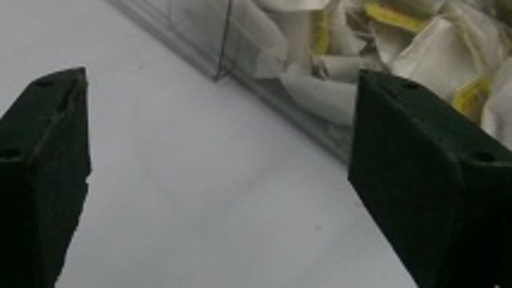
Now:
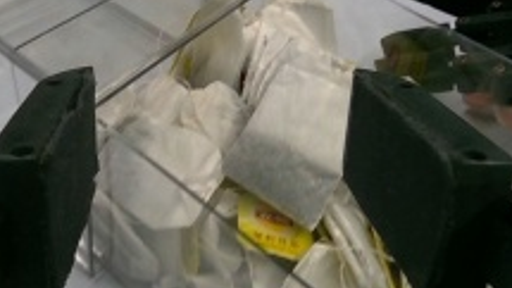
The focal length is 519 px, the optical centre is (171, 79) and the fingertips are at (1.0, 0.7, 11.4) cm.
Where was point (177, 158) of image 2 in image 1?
out of view
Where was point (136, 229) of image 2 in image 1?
[271, 15]
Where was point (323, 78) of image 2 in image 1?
out of view
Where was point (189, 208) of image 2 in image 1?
out of view
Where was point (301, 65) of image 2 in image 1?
out of view
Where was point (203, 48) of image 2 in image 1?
out of view
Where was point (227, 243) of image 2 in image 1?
[355, 24]
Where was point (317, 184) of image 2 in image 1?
out of view
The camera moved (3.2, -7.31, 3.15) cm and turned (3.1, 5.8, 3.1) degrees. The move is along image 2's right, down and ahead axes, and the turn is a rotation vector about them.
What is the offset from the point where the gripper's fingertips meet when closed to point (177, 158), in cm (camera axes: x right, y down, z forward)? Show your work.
Match in image 1: out of view, so can't triangulate
Estimated depth ≈ 20.2 cm
Right of the camera = (x − centre x) × depth ÷ focal length = (177 − 171) × 20.2 ÷ 519 = 0.2 cm
Down from the camera = (y − centre y) × depth ÷ focal length = (158 − 79) × 20.2 ÷ 519 = 3.1 cm
From the fingertips = (right, down, depth) − fingertips = (0.2, 3.1, 20.2) − (1.0, 0.7, 11.4) = (-0.8, 2.4, 8.8) cm
Between the fingers? no
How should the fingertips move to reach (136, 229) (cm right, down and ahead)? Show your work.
Match in image 1: (271, 15)
Lens distortion: small
Corrected for the turn = (271, 15) rotated by (-3.1, -5.8, -3.1) degrees = (214, 40)
Disparity in y = 40 − 229 = -189 px
Pixels from centre = 40 − 79 = -39 px
Depth = (focal length × move down − pixels from centre × move ahead) ÷ disparity = (519 × (-7.31) − (-39) × 3.15) ÷ (-189) = (-3793.89 − (-122.85)) ÷ (-189) = -3671.04 ÷ (-189) = 19.4 cm
Right of the camera = (x − centre x) × depth ÷ focal length = (136 − 171) × 19.4 ÷ 519 = -1.3 cm
Down from the camera = (y − centre y) × depth ÷ focal length = (229 − 79) × 19.4 ÷ 519 = 5.6 cm
From the fingertips = (right, down, depth) − fingertips = (-1.3, 5.6, 19.4) − (1.0, 0.7, 11.4) = (-2.3, 4.9, 8.0) cm
Between the fingers? no
